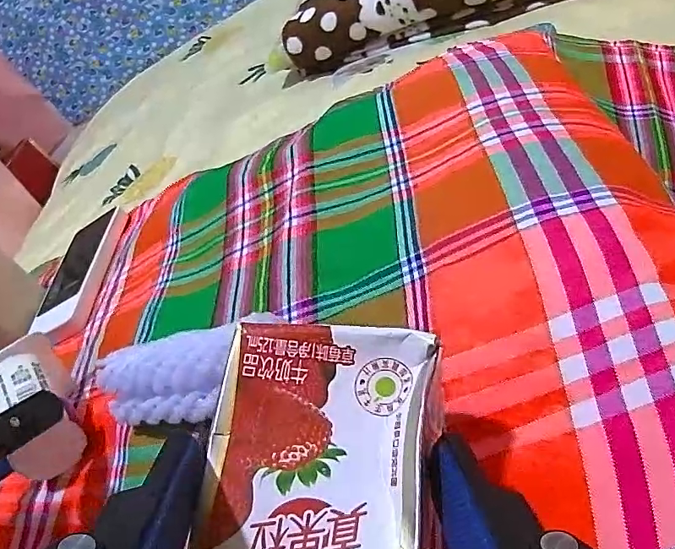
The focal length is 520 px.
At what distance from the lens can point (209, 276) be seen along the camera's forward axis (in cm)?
29.8

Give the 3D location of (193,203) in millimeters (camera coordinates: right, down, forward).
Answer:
(-98, -50, 348)

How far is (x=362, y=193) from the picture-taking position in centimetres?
26.9

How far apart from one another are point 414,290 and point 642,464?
0.368ft

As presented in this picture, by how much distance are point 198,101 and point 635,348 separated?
0.883 metres

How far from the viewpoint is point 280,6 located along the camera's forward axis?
105.1 cm

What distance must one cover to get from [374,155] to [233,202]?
0.096 m

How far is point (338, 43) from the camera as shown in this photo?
2.056 ft

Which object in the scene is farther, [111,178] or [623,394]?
[111,178]

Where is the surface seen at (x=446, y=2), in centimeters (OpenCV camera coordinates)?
(13.2, -32.5, 55.0)

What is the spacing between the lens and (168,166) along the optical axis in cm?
72.9

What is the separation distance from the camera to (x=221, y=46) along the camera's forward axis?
1070mm

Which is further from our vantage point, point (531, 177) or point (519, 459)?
point (531, 177)

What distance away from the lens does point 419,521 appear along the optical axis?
0.315 ft

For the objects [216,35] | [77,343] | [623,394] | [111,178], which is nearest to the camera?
[623,394]

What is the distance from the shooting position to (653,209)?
180 mm

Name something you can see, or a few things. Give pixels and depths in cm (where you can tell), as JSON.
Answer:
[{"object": "foam net", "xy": [163, 382]}, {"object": "cup", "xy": [24, 382]}, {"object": "strawberry milk carton", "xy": [323, 483], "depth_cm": 10.3}]

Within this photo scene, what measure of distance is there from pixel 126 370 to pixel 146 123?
885mm
